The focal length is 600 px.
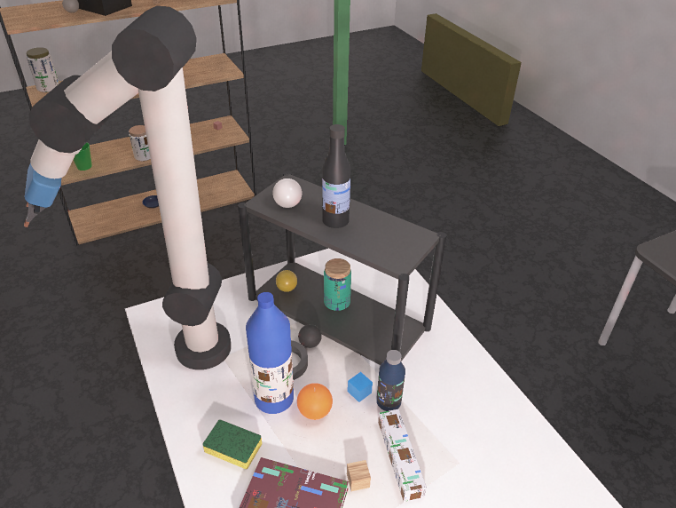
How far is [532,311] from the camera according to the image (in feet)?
7.92

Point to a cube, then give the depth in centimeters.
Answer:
(358, 475), 116.9 centimeters

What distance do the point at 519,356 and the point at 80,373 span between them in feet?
5.22

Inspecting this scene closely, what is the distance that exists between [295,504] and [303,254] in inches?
63.09

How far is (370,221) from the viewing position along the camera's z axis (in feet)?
4.46

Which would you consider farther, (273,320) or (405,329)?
(405,329)

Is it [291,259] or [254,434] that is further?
[291,259]

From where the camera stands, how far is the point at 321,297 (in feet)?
5.18

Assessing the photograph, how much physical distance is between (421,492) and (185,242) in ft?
2.19

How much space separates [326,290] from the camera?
4.946 ft

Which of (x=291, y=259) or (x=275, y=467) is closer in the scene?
(x=275, y=467)

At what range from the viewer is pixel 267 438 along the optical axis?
1273 millimetres

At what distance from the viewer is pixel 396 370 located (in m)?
1.25

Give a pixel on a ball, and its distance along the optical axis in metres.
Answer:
(310, 336), 1.427 metres

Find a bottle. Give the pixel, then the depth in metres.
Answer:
(390, 382), 1.262 metres

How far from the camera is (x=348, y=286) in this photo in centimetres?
149.8

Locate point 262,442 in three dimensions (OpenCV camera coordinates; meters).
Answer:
(-0.159, 0.395, 1.264)

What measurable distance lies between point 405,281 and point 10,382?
161.5cm

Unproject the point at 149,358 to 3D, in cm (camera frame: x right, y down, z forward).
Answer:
(-44.7, 24.7, 143.3)

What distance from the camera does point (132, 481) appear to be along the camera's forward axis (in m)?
1.84
